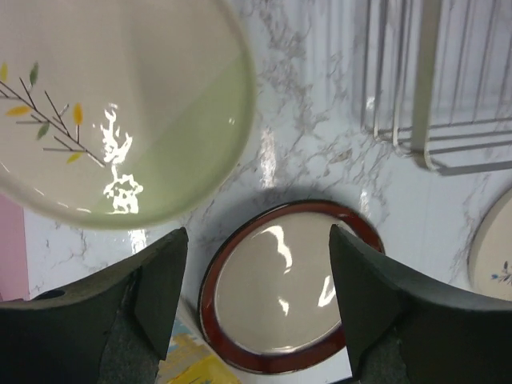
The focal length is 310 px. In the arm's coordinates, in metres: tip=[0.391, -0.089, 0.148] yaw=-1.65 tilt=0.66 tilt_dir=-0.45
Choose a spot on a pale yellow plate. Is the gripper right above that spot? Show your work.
Pale yellow plate: at (129, 95)
Going straight down, the gripper lands at: (219, 178)
Error right in the image ≈ -0.065 m
Error up in the image ≈ 0.067 m
Image right, in the arm's axes = (cos(yaw), sin(yaw)) = (cos(-1.65), sin(-1.65)) = (-0.079, -0.997)
Image up, in the arm's axes = (-sin(yaw), cos(yaw)) = (0.997, -0.079)
Move = error right * image right + error up * image up = -0.065 * (-0.079, -0.997) + 0.067 * (0.997, -0.079) = (0.072, 0.060) m
New position = tip + move = (0.391, -0.089) + (0.072, 0.060) = (0.463, -0.029) m
Distance to move = sqrt(0.072^2 + 0.060^2) = 0.094 m
Lined up (within 0.02 m)? 0.094 >= 0.02, so no
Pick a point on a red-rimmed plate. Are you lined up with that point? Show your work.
Red-rimmed plate: at (269, 314)
Going straight down, the gripper lands at: (219, 178)
Error right in the image ≈ 0.051 m
Error up in the image ≈ -0.159 m
Image right, in the arm's axes = (cos(yaw), sin(yaw)) = (cos(-1.65), sin(-1.65)) = (-0.079, -0.997)
Image up, in the arm's axes = (-sin(yaw), cos(yaw)) = (0.997, -0.079)
Move = error right * image right + error up * image up = 0.051 * (-0.079, -0.997) + (-0.159) * (0.997, -0.079) = (-0.163, -0.038) m
New position = tip + move = (0.391, -0.089) + (-0.163, -0.038) = (0.228, -0.127) m
Distance to move = sqrt((-0.163)^2 + (-0.038)^2) = 0.167 m
Lined up (within 0.02 m)? 0.167 >= 0.02, so no
